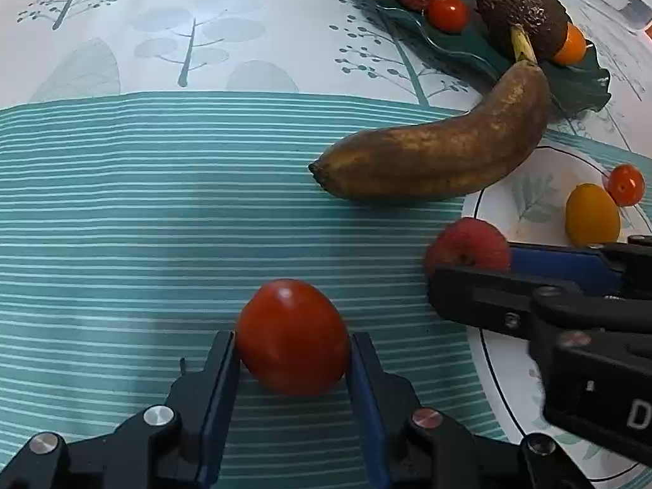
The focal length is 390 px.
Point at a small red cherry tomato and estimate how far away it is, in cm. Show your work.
Location: (290, 332)
Opposite edges: (252, 298), (336, 382)
Apparent size = √((336 - 252)² + (382 - 298)²) = 119 px
Real size ≈ 3.5 cm
Depth = focal length · real size / apparent size = 390 · 3.5 / 119 = 11.5 cm
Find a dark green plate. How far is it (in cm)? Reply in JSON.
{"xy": [577, 88], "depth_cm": 21.6}
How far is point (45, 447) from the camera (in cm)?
6.0
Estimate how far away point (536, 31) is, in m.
0.185
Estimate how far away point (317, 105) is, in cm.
18.1
